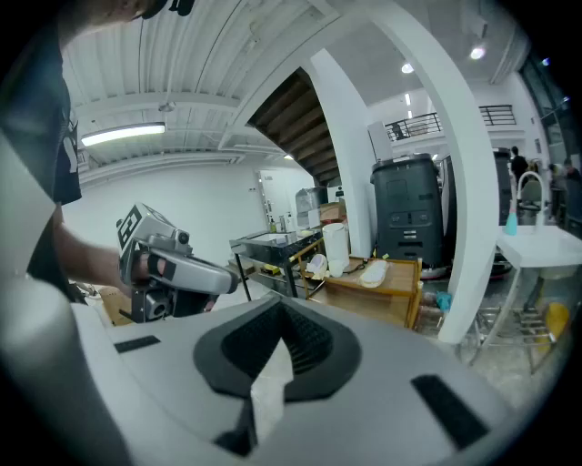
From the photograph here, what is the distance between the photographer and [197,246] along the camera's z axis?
2.700 m

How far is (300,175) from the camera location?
450.2 centimetres

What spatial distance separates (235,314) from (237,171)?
382.7cm

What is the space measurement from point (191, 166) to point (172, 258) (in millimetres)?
3552

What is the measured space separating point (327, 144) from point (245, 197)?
229.6cm

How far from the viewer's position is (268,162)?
385.1 cm

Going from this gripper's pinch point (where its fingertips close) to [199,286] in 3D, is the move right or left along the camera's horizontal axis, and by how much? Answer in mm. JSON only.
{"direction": "left", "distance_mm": 86}

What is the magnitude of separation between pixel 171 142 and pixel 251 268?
2.890 m

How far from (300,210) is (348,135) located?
160.0 cm

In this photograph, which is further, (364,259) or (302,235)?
(302,235)

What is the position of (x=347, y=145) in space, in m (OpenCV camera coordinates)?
(0.569, -0.799, 1.069)

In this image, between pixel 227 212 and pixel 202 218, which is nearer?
pixel 202 218

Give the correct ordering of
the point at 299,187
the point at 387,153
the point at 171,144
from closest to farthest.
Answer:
1. the point at 387,153
2. the point at 171,144
3. the point at 299,187

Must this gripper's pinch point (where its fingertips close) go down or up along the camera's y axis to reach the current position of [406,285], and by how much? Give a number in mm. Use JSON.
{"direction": "down", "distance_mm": 183}

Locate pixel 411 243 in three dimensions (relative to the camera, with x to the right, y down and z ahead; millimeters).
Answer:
(1041, 88, 902)

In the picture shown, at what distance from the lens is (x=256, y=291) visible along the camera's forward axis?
1.888 m

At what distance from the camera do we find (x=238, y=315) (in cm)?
8.1

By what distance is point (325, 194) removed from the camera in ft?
7.873

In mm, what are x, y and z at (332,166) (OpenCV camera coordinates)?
(1005, -1427, 2695)

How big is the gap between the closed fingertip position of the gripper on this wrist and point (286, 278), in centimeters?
83.0

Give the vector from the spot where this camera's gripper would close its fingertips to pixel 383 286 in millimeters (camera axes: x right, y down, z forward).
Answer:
(458, 194, 427)

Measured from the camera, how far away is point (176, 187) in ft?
7.996

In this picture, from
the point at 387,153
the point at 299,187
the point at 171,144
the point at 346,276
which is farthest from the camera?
the point at 299,187

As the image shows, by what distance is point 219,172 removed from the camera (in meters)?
3.027

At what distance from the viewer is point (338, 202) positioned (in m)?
1.700

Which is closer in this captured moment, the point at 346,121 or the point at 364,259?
the point at 364,259

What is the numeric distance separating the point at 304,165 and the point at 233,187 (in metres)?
1.806
